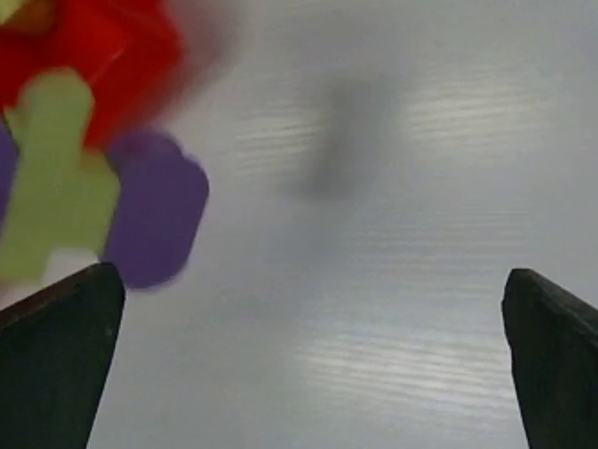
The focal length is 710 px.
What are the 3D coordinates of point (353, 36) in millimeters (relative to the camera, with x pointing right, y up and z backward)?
(28, 94, -352)

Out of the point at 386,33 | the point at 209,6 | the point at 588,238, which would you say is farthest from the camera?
the point at 209,6

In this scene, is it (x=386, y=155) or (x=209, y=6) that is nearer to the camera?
(x=386, y=155)

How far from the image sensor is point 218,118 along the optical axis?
39.9 centimetres

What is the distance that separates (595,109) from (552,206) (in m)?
0.046

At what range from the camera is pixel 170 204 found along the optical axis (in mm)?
293

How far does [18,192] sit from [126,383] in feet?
0.729

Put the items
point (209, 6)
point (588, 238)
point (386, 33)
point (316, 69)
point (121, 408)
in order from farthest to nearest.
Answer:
1. point (121, 408)
2. point (209, 6)
3. point (316, 69)
4. point (386, 33)
5. point (588, 238)

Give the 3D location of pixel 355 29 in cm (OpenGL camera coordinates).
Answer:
(2.9, 9.8, -35.1)

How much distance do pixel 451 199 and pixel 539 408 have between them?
8.50 inches

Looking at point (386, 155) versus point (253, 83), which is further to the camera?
point (253, 83)

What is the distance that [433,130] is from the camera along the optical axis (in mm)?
333

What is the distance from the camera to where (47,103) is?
256 mm

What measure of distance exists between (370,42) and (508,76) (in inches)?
2.86

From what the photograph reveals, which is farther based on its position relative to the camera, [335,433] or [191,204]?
[335,433]

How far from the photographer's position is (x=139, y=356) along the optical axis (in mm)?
443

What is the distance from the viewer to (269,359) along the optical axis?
393 mm

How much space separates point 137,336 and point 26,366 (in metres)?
0.343

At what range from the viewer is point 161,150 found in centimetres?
28.6

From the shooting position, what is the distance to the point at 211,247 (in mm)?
408

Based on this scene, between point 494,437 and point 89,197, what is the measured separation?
210 millimetres

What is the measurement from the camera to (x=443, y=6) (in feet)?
1.070

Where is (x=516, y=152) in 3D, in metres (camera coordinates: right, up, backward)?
(0.098, 0.032, -0.314)
